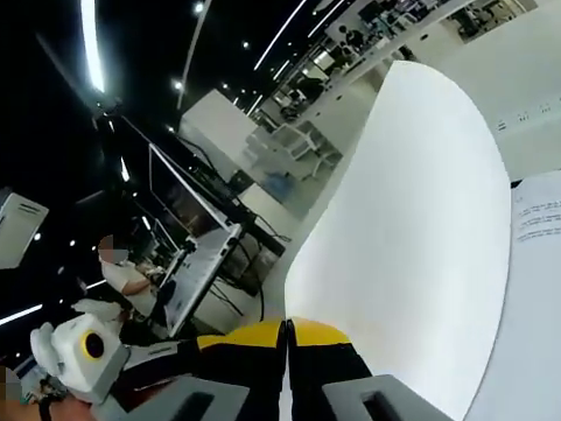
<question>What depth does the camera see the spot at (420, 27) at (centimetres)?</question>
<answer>150.7</answer>
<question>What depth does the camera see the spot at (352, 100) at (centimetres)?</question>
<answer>224.0</answer>
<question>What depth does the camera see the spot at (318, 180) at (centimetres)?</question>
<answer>329.1</answer>
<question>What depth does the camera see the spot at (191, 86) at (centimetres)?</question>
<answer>407.9</answer>
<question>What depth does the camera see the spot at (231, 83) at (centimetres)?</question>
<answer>473.6</answer>
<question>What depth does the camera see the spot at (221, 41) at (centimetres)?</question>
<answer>351.4</answer>
